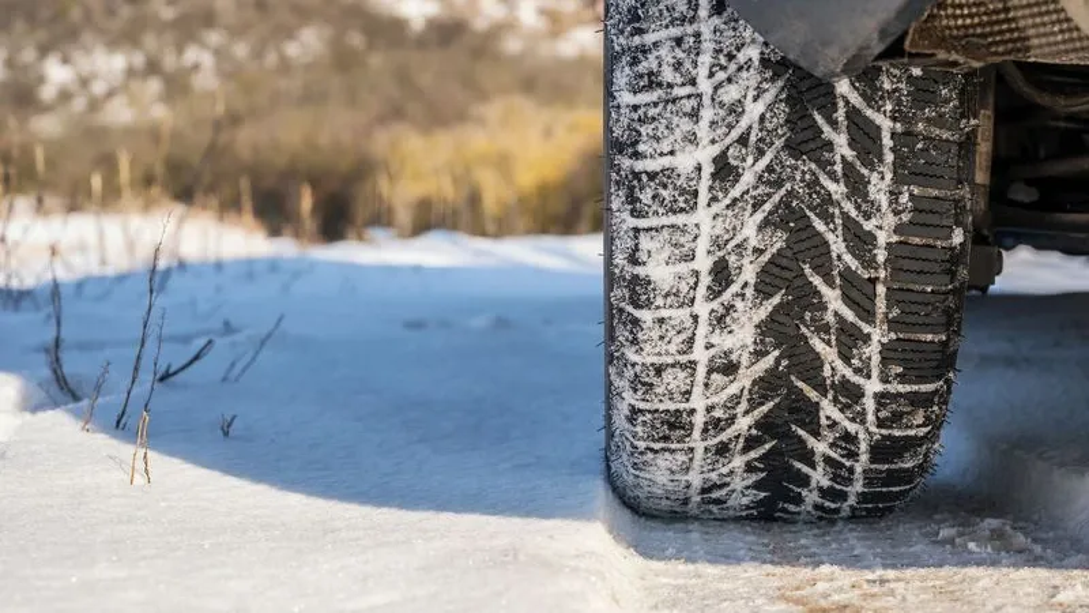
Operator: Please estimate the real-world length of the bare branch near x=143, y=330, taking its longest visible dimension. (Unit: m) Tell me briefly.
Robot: 0.17 meters, roughly.
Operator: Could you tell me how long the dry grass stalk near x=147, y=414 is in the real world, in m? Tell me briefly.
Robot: Maybe 0.12 meters.
